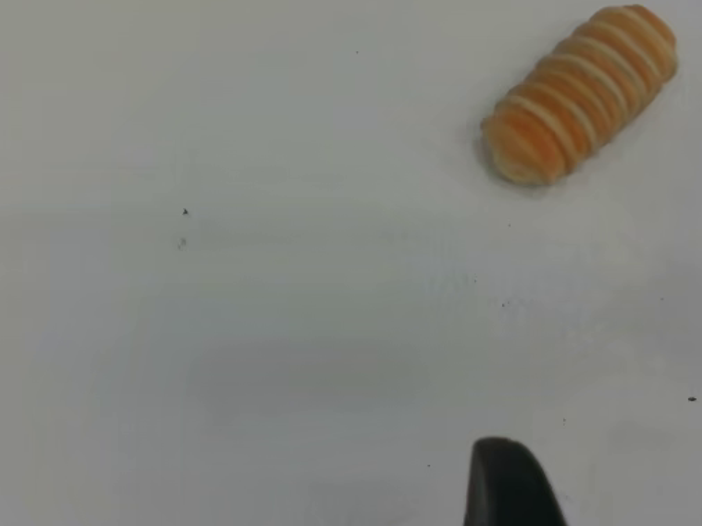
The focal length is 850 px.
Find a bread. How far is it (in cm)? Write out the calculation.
Location: (604, 72)
Endpoints: (545, 58), (615, 133)
Apparent size = √((615 − 545)² + (133 − 58)²) = 103 px
True size ≈ 6.1 cm
Distance from the camera = focal length × true size ÷ apparent size = 850 × 6.1 ÷ 103 = 50.3 cm
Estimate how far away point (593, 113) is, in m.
0.49
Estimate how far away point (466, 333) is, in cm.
46.6
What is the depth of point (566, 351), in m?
0.46
